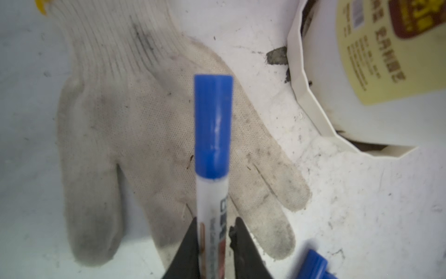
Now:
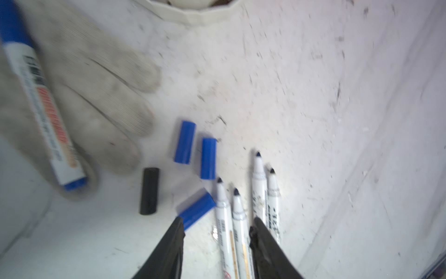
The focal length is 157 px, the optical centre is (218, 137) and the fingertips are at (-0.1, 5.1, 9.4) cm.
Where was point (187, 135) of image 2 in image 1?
[313, 271]
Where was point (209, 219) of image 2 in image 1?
out of view
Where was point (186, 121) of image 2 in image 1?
[312, 250]
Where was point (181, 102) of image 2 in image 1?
[312, 225]
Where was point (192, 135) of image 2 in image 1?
[317, 272]
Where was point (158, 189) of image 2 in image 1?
out of view
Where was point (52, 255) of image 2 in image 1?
out of view
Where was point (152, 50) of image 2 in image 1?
[303, 163]
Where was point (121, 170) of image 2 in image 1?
out of view
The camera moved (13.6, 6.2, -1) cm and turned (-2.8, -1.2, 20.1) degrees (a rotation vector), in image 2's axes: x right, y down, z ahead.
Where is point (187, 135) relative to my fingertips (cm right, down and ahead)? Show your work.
In image 1: (313, 271)
Lens distortion: small
With the camera's turn undone = (313, 271) rotated by (2.8, 1.2, -20.1) degrees = (353, 220)
Shift in x = 353 - 187 = 166 px
Pixels from centre = 353 - 218 = 135 px
Depth = (focal length * move right - pixels from centre * move ahead) / shift = (157 * 13.6 - 135 * (-1)) / 166 = (2135.2 - (-135)) / 166 = 2270.2 / 166 = 13.7 cm
Right of the camera = (x - centre x) * depth / focal length = (187 - 218) * 13.7 / 157 = -2.7 cm
Down from the camera = (y - centre y) * depth / focal length = (135 - 137) * 13.7 / 157 = -0.2 cm
Offset = (right, down, depth) - fingertips = (-2.7, -0.2, 13.7) - (-0.1, 5.1, 9.4) = (-2.6, -5.3, 4.3) cm
Between the fingers? no
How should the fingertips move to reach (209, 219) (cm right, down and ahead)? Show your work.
In image 1: out of view, so can't triangulate
Depth by eye: about 14.7 cm
Right of the camera: about -0.9 cm
Down from the camera: about 7.1 cm
Offset = (right, down, depth) - fingertips = (-0.9, 7.1, 14.7) - (-0.1, 5.1, 9.4) = (-0.8, 2.0, 5.3) cm
Between the fingers? no
